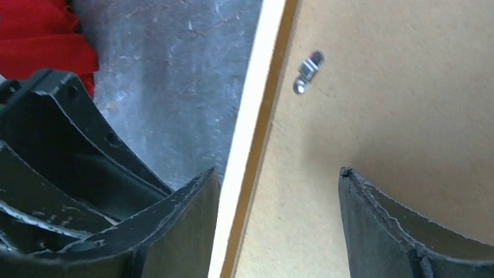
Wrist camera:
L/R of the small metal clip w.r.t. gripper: right
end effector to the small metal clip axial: 0.049 m
